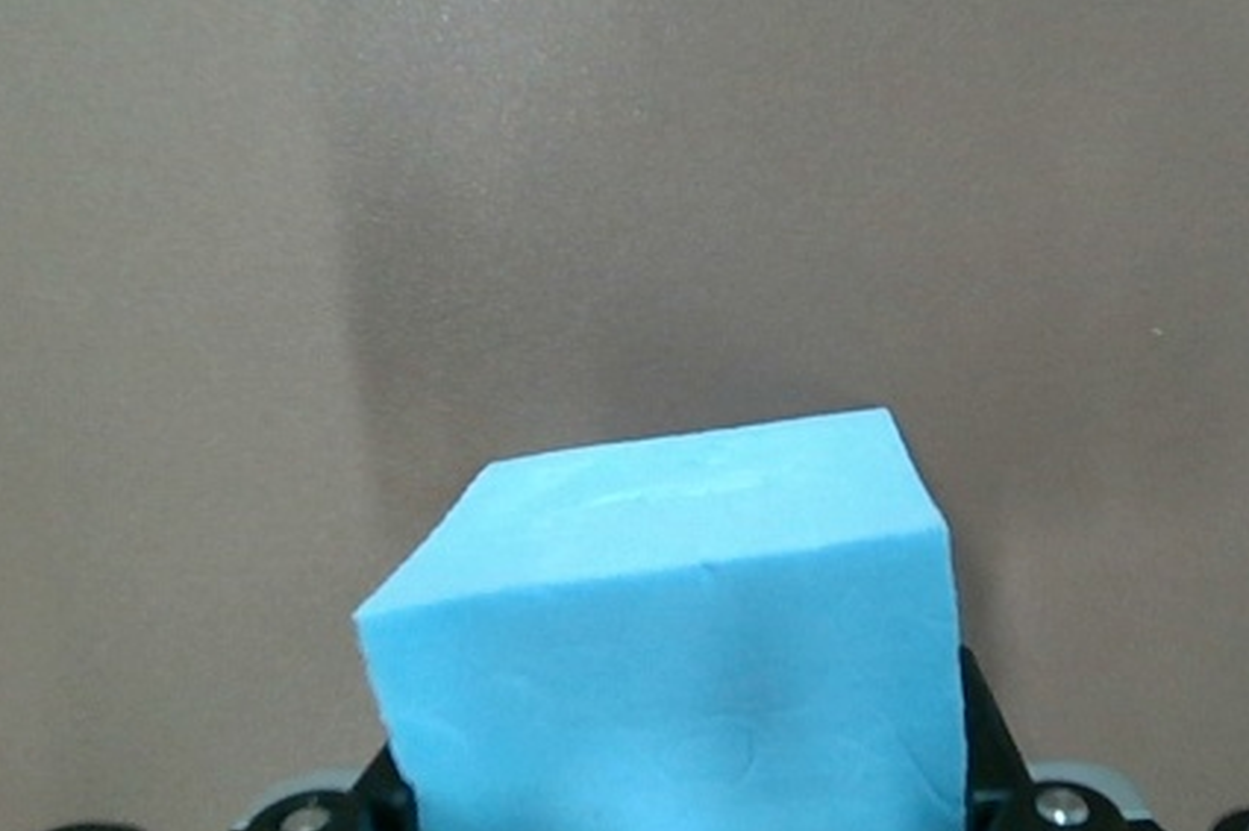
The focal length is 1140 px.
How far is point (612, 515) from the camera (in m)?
0.13
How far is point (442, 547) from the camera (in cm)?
13.0
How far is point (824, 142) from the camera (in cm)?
17.1
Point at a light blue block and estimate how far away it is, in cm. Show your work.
Pixel: (659, 659)
Edge pixels: (396, 759), (958, 683)
Size in the image = sqrt((958 - 396)^2 + (759 - 683)^2) = 567 px
Actual size: about 5.7 cm
Distance = focal length * actual size / size in the image = 1140 * 5.7 / 567 = 11.5 cm
